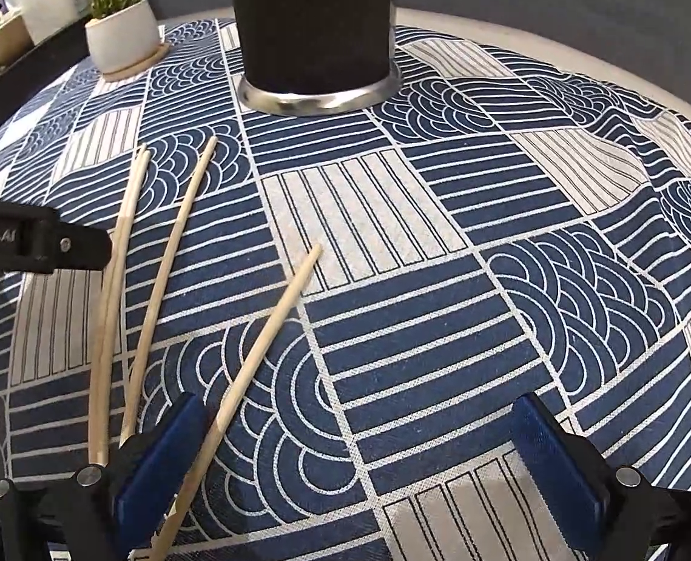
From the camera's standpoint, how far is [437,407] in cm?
11.2

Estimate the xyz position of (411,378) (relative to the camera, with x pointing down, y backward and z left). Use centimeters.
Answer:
(3.2, -11.9, -2.2)

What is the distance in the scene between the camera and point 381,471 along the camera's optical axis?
0.334 feet

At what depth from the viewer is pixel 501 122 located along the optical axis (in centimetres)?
20.6

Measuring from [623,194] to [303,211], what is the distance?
18.2 centimetres

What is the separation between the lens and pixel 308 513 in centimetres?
9.5

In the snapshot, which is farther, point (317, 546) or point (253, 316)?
point (253, 316)

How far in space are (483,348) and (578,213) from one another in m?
0.098

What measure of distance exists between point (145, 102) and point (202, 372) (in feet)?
0.806

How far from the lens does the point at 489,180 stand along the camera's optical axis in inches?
6.82

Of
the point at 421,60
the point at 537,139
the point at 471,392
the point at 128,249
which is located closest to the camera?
the point at 471,392

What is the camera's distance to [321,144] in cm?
19.3

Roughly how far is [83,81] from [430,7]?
16.43 inches

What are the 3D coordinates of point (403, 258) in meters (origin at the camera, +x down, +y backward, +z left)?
(-0.009, -0.147, -0.023)

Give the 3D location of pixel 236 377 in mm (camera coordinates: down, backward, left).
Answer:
(32, -119, 37)

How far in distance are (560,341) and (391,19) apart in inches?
8.02

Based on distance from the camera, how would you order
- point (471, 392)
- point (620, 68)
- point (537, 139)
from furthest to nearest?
point (620, 68) > point (537, 139) > point (471, 392)

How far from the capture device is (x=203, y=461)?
10.4 centimetres

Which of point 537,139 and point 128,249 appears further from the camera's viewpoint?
point 537,139

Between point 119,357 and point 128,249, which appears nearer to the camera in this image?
point 119,357

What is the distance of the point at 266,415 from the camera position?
0.113 meters

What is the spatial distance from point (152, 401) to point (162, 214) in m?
0.094

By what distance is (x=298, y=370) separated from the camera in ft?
0.399
